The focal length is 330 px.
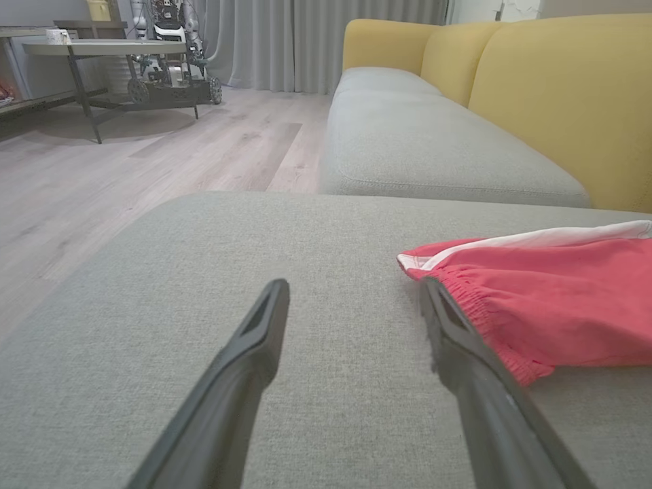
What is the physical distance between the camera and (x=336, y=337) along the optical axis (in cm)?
23.9

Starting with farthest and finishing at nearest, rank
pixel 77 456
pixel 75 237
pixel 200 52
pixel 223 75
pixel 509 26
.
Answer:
pixel 223 75 → pixel 200 52 → pixel 509 26 → pixel 75 237 → pixel 77 456

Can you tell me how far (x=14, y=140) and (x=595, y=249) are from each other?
2.553 metres

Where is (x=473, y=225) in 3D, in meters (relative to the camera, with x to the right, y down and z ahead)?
(0.178, -0.022, 0.386)

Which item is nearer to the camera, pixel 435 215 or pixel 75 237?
pixel 435 215

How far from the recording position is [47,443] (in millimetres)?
187

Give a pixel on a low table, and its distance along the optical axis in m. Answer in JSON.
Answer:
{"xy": [109, 50], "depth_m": 1.693}

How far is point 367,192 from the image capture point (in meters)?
0.638

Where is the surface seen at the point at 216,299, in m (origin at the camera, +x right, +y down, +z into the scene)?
(-0.089, 0.046, 0.277)

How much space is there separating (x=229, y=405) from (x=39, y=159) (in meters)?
2.096

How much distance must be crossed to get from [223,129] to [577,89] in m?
1.952

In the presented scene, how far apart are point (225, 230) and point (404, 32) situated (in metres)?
2.781

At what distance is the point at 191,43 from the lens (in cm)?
262.2

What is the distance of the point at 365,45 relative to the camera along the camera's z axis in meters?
2.639

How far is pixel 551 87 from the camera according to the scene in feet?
2.875

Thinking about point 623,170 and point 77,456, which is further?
point 623,170

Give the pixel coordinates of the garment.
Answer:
(597, 306)

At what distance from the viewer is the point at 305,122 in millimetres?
2473

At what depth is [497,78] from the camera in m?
1.232
